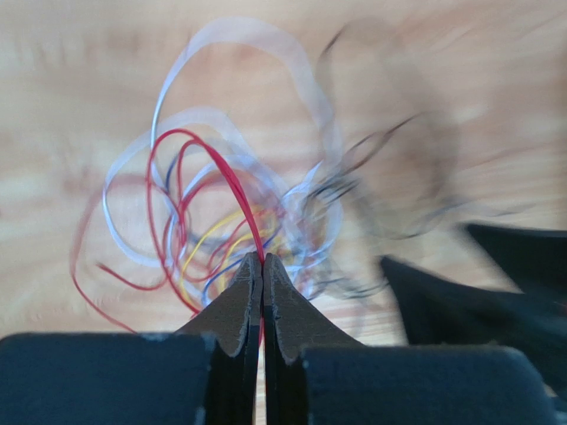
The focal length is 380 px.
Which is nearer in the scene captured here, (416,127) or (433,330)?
(433,330)

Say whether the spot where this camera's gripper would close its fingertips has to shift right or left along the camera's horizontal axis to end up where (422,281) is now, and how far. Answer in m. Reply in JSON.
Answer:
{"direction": "right", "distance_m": 0.089}

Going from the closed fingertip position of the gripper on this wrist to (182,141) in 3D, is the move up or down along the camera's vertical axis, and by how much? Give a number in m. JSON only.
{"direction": "up", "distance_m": 0.077}

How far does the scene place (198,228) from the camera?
12.51 inches

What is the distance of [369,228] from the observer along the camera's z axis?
34.0 cm

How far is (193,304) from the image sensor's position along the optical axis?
1.077ft

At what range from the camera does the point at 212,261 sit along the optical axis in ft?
1.064

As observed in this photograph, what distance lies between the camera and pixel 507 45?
1.081 feet

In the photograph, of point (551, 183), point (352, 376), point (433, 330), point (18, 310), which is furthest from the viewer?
point (551, 183)

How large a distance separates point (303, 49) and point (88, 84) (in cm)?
16.9

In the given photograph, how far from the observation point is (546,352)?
167 millimetres

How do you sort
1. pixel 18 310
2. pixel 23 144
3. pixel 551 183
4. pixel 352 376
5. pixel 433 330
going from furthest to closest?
1. pixel 551 183
2. pixel 18 310
3. pixel 23 144
4. pixel 433 330
5. pixel 352 376

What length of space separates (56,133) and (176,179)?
0.098 m

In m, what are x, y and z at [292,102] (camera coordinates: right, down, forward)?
(0.007, -0.089, 0.312)

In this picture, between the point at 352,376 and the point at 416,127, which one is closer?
the point at 352,376

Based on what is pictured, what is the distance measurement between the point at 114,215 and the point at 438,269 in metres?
0.288

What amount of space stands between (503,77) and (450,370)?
0.371 metres

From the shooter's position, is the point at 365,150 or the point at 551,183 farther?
the point at 551,183

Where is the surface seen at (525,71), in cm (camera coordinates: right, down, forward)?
(20.6, -12.1, 33.5)

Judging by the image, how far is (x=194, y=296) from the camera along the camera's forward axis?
0.327 meters

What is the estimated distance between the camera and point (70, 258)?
1.007ft

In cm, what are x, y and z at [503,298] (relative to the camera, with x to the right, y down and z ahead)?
(10.5, 4.1, 18.7)

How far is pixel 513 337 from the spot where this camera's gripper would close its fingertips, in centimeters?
11.8

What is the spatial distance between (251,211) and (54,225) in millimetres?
161

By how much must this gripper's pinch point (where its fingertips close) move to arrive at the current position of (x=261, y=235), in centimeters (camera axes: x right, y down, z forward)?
(-1.1, -0.1, 17.7)

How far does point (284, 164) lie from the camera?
319 mm

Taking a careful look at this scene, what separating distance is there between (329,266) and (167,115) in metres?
0.186
